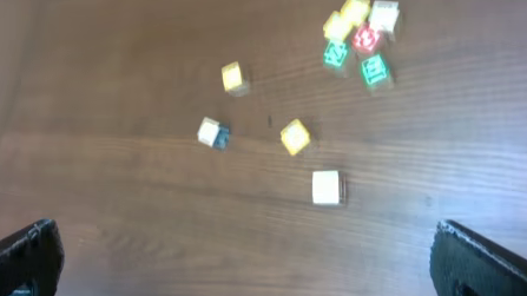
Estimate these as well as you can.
Q: Estimate how far the yellow block near (296,136) sits to the left or right of the gripper tips. Report lengths in inches.
A: right: 2.5
Q: How far in front of the end effector tip, along its axis, is the yellow block near (296,136) (inches)?
A: 13.5
